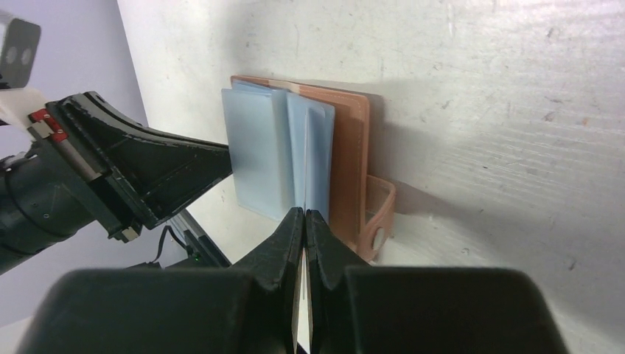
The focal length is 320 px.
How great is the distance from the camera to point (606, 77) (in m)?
0.089

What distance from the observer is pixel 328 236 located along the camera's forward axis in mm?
105

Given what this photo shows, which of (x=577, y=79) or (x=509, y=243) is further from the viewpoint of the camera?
(x=509, y=243)

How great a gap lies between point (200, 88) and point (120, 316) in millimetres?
354

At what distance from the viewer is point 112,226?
20.8 centimetres

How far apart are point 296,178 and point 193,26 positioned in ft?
0.694

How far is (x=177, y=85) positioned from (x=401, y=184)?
357 millimetres

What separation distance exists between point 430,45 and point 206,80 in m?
0.260

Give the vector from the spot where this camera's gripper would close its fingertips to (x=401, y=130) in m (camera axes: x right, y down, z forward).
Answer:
(0.046, -0.040, 0.001)

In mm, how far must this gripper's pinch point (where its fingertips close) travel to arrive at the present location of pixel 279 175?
81

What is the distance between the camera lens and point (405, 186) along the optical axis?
0.158 metres

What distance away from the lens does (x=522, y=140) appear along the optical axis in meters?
0.110

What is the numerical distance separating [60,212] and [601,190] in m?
0.276

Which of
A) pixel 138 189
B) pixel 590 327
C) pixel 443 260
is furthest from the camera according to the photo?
pixel 138 189

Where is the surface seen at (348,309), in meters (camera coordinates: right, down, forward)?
(0.004, 0.013, 0.032)

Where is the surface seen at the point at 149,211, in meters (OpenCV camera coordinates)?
(-0.113, 0.024, 0.224)

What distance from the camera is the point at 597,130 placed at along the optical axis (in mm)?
94

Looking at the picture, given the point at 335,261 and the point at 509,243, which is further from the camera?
the point at 509,243

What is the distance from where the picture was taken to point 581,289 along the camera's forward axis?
0.109m

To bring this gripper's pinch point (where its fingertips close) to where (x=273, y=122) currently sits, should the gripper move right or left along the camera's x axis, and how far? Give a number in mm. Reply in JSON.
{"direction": "left", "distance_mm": 22}

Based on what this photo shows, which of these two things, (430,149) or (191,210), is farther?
(191,210)

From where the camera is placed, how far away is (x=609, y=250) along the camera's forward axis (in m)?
0.099

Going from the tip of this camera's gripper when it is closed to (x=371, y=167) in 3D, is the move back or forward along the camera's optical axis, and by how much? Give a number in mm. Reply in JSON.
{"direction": "forward", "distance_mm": 24}

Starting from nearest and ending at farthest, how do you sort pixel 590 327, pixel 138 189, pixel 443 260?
1. pixel 590 327
2. pixel 443 260
3. pixel 138 189

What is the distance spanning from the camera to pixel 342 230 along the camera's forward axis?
0.632 ft

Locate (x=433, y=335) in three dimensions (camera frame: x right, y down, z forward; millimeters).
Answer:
(11, 15, 29)

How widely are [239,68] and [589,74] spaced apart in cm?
22.9
